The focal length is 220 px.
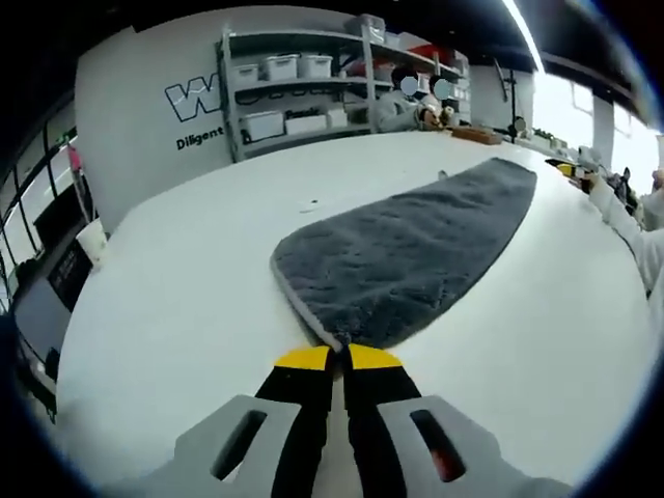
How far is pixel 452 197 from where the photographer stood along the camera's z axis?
0.282 metres

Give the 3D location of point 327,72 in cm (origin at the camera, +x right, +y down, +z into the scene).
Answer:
(-8.9, -173.5, 165.1)

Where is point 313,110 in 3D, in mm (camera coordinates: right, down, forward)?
(-283, -1735, 2368)

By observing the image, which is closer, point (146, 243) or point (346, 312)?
point (346, 312)

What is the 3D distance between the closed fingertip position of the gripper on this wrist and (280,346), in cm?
4.2

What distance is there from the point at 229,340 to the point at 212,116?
2.481 meters

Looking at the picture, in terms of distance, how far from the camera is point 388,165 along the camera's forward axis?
487 millimetres

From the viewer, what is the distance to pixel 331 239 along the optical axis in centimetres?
21.9

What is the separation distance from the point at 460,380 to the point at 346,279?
0.370 feet

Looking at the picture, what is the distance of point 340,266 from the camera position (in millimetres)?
185

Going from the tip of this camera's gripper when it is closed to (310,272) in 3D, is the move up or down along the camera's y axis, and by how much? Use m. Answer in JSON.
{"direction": "up", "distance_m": 0.031}

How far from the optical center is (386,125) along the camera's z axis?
4.582ft

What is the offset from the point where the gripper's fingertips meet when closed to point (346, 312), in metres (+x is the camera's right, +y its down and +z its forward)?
(0.009, -0.008, 0.019)

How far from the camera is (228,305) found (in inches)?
6.77

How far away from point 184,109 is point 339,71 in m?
1.972

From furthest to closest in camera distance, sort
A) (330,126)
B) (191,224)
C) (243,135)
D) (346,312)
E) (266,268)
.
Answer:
1. (330,126)
2. (243,135)
3. (191,224)
4. (266,268)
5. (346,312)

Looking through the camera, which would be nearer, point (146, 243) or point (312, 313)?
point (312, 313)

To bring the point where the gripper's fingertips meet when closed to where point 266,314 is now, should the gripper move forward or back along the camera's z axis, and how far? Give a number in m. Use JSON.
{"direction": "forward", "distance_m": 0.038}

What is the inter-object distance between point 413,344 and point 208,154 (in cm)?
252.3

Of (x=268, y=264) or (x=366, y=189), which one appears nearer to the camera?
(x=268, y=264)

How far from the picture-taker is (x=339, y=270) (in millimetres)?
181

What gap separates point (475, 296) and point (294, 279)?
0.154 m

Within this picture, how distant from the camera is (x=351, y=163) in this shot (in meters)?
0.517

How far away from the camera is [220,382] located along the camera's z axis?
0.371 ft

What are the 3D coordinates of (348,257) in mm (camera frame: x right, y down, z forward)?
(10, 8, 193)

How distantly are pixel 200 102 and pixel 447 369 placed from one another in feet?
8.588

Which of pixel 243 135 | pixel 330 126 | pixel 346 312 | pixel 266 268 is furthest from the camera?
pixel 330 126
